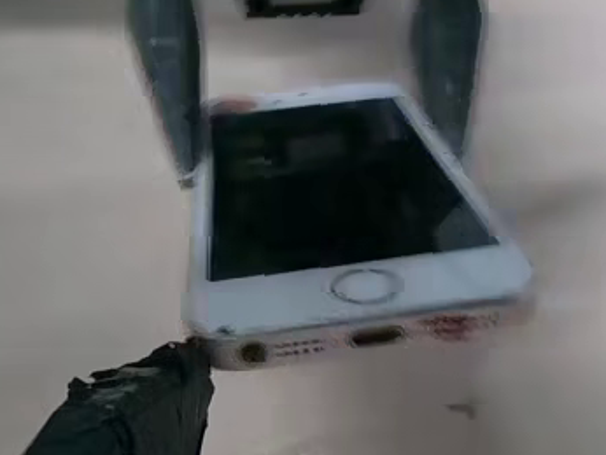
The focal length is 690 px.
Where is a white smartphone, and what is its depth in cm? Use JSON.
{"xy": [347, 233], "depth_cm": 13.4}
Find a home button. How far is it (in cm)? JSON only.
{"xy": [363, 286], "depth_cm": 11.7}
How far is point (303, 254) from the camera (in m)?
0.129
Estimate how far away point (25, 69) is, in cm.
24.9
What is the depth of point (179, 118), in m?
0.160
